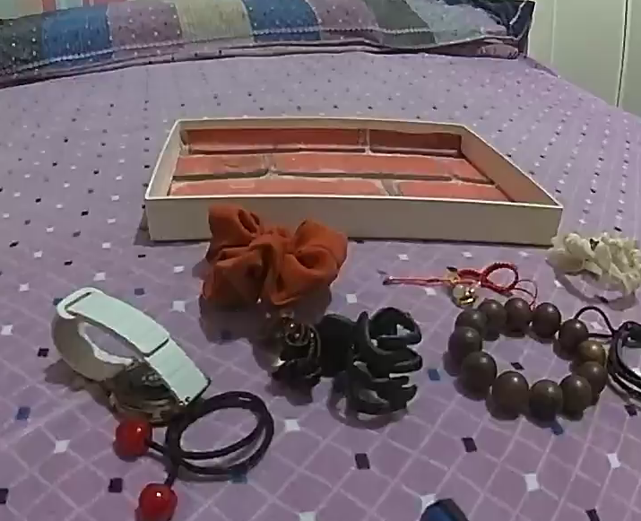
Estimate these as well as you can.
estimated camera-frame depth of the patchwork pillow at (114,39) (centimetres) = 114
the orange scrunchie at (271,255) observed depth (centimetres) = 29
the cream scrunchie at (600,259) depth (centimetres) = 35
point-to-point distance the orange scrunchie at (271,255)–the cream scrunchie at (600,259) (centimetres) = 23
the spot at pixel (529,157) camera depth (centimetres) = 65
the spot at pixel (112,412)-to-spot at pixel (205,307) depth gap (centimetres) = 8
